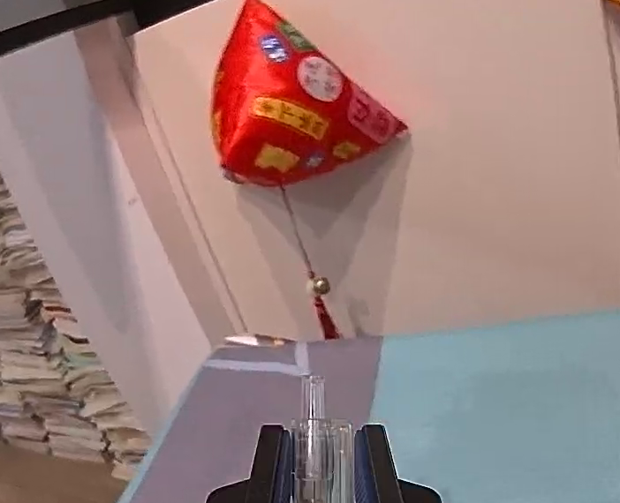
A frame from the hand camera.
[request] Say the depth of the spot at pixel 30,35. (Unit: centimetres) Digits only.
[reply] 45.6
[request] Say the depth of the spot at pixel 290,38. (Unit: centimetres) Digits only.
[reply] 49.3
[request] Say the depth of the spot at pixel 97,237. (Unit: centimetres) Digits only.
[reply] 68.7
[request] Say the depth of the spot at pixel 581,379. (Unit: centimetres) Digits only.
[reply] 33.3
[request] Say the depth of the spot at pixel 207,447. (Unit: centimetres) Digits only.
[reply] 38.8
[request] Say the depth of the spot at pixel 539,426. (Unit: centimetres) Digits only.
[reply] 31.2
